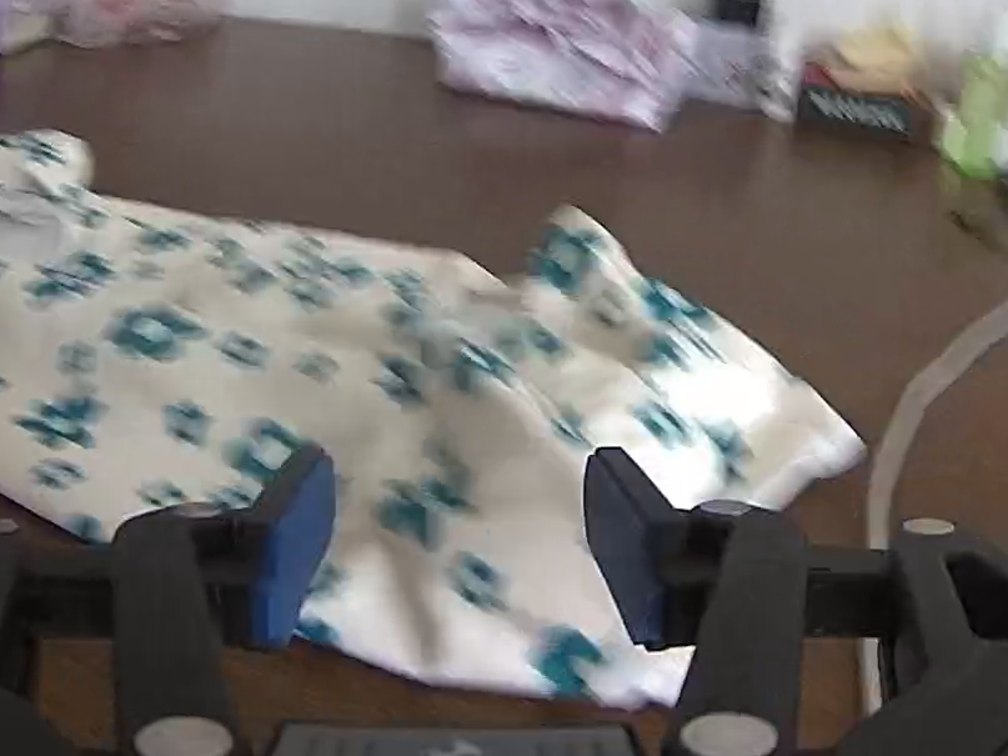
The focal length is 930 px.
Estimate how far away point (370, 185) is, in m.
0.555
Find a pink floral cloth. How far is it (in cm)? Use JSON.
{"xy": [602, 54], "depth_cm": 69.6}
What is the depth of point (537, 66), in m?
0.717
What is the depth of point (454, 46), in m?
0.739
